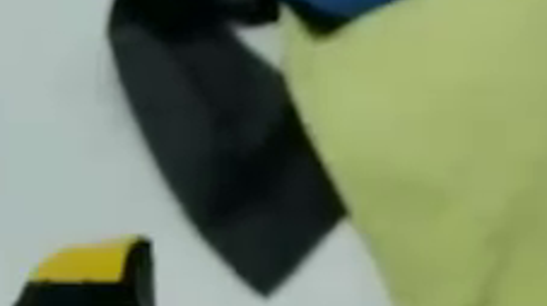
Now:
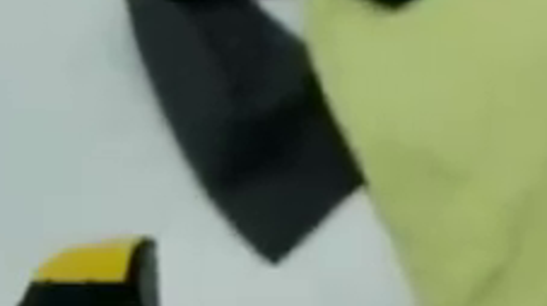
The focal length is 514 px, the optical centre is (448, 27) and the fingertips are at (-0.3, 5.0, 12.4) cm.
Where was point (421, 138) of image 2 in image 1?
[403, 160]
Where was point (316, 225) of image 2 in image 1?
[304, 257]
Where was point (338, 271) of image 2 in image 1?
[327, 302]
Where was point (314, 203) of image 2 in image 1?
[300, 236]
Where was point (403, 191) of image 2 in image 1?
[387, 218]
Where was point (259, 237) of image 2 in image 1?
[248, 270]
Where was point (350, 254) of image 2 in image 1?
[338, 284]
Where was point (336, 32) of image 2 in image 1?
[312, 59]
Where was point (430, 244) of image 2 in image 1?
[416, 270]
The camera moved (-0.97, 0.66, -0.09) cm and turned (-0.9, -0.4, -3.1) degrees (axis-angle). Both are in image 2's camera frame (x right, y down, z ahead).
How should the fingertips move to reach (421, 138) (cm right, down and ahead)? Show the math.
Match in image 1: (403, 160)
Lens distortion: too large to triangulate
Estimated depth ≈ 23.0 cm
Right of the camera = (x − centre x) × depth / focal length = (421 − 448) × 23.0 / 514 = -1.2 cm
Down from the camera = (y − centre y) × depth / focal length = (138 − 27) × 23.0 / 514 = 5.0 cm
From the fingertips = (right, down, depth) − fingertips = (-1.2, 5.0, 23.0) − (-0.3, 5.0, 12.4) = (-0.9, 0.0, 10.6) cm
Between the fingers? no
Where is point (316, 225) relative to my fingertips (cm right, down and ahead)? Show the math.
Match in image 1: (304, 257)
Lens distortion: too large to triangulate
Estimated depth ≈ 19.2 cm
Right of the camera ≈ -5.3 cm
Down from the camera ≈ 8.0 cm
From the fingertips = (right, down, depth) − fingertips = (-5.3, 8.0, 19.2) − (-0.3, 5.0, 12.4) = (-5.0, 3.0, 6.8) cm
Between the fingers? no
